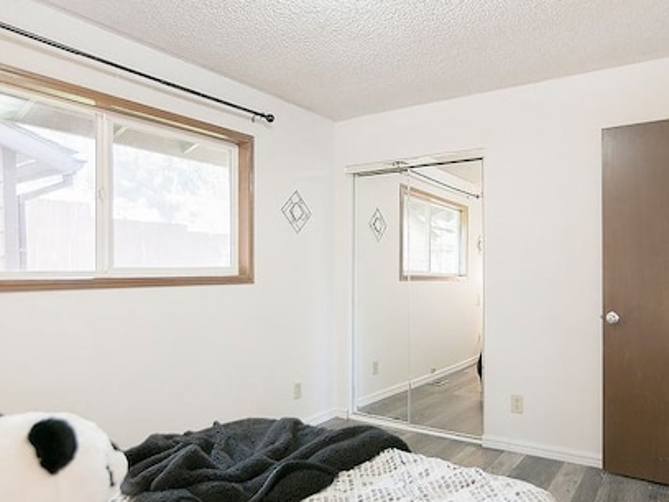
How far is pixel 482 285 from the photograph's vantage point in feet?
10.4

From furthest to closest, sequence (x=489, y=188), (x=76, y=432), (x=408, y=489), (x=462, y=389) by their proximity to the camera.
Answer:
(x=462, y=389), (x=489, y=188), (x=408, y=489), (x=76, y=432)

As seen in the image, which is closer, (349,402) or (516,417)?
(516,417)

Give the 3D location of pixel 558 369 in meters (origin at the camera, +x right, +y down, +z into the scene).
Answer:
(1.49, 0.79, 2.78)

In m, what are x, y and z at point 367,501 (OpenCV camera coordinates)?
(0.10, 0.76, 1.31)

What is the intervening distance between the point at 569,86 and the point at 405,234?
5.33 ft

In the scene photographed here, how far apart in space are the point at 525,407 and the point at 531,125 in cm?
192

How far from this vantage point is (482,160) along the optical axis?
10.6 ft

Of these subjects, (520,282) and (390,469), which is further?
(520,282)

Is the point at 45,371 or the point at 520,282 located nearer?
the point at 45,371

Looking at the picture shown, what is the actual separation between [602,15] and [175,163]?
99.8 inches

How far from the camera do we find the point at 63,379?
2308 millimetres

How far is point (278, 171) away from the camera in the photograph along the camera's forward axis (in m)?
3.50

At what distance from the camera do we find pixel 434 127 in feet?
11.3

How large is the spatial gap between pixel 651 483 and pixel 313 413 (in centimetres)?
239

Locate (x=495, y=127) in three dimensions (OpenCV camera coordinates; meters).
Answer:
(1.16, -0.87, 3.16)

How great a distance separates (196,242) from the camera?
3.05 meters

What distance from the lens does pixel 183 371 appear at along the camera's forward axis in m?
2.79

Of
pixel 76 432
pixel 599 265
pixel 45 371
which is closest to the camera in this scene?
pixel 76 432

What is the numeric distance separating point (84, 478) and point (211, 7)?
7.18 feet

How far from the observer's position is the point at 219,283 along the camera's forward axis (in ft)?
9.98

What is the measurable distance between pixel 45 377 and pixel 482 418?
9.05ft

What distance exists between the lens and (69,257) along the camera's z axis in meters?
2.46
